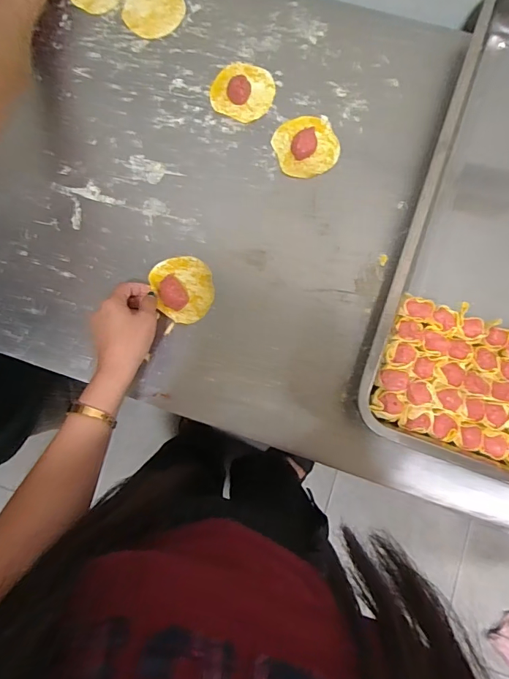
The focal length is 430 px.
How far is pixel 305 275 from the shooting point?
1.711ft

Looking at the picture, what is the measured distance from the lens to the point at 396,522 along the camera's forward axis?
3.917 ft

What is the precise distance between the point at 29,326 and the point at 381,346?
424 millimetres

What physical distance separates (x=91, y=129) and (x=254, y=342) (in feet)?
1.175

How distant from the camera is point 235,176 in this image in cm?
54.6

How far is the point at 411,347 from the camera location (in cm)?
48.8

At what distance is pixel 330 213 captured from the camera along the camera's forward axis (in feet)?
1.772

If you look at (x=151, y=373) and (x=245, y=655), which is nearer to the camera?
(x=245, y=655)

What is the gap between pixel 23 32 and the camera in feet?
1.694

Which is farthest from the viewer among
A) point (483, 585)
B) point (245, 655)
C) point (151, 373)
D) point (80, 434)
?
point (483, 585)

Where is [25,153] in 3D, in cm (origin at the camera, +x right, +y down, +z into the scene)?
(-30.0, -24.5, 54.7)

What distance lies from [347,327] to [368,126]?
0.889 feet

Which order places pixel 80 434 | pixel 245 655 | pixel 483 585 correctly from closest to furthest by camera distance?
pixel 245 655, pixel 80 434, pixel 483 585

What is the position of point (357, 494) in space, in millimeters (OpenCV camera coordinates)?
(284, 426, 1213)

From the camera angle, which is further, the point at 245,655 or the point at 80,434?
the point at 80,434

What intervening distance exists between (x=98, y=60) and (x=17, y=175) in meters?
0.193

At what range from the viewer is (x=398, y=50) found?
0.562m

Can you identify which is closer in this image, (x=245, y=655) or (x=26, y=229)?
(x=245, y=655)

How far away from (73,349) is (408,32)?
1.990 feet

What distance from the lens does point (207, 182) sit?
54.4cm

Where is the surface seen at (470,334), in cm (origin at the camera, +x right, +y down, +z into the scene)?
(24.5, -0.7, 48.9)

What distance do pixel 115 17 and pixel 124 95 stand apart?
0.119 metres

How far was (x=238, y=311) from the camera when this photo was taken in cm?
52.6
